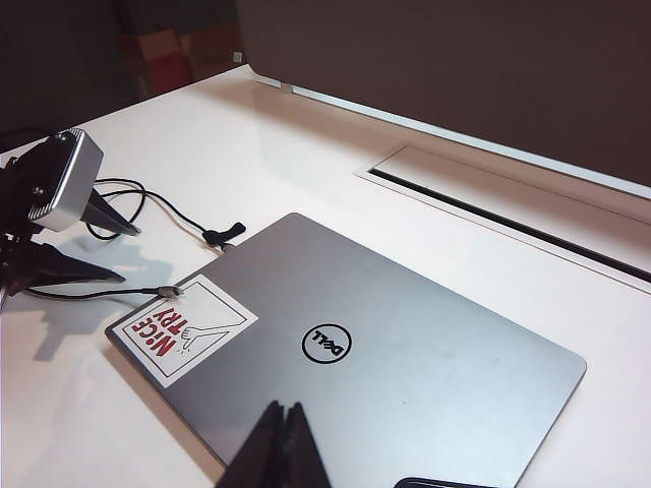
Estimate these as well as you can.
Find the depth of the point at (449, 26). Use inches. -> 22.2 inches
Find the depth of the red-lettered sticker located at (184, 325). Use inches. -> 15.6 inches
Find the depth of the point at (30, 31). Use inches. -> 91.4 inches
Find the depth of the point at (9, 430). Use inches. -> 13.8 inches
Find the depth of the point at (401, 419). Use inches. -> 12.4 inches
